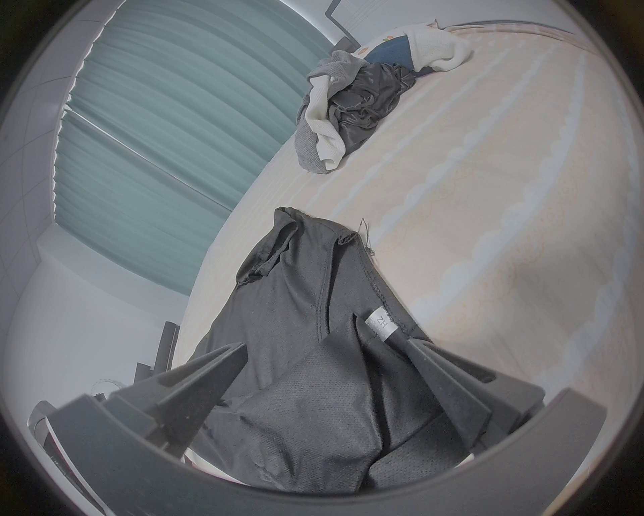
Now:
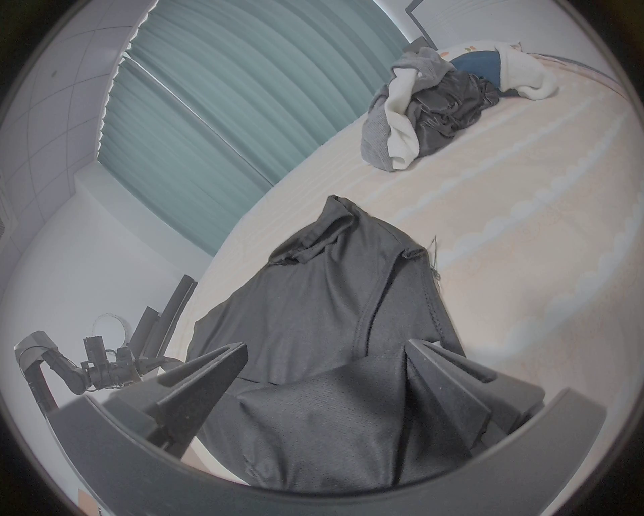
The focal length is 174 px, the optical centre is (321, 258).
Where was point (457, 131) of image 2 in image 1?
[378, 121]
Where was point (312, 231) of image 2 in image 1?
[265, 245]
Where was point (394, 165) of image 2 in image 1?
[327, 167]
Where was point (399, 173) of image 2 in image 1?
[333, 173]
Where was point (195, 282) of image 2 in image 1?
[178, 326]
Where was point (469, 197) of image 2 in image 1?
[390, 177]
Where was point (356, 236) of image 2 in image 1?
[304, 238]
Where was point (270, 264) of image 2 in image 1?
[239, 285]
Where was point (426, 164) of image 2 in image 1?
[353, 159]
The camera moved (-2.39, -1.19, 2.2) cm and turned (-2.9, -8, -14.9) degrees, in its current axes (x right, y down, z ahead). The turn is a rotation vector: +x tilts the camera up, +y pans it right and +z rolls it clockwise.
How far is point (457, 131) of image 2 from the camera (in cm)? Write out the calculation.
In image 1: (378, 121)
Lens distortion: too large to triangulate
Depth ≈ 19.4 cm
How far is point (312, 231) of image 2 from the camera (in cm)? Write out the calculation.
In image 1: (265, 245)
Lens distortion: small
Without the rotation = (265, 245) rotated by (2.9, 8, 14.9) degrees = (296, 226)
Disparity in x = 296 − 312 = -16 px
Pixels from centre = 296 − 321 = -25 px
Depth = (focal length × move right − pixels from centre × move ahead) ÷ disparity = (174 × (-2.39) − (-25) × 2.2) ÷ (-16) = (-415.86 − (-55)) ÷ (-16) = -360.86 ÷ (-16) = 22.6 cm
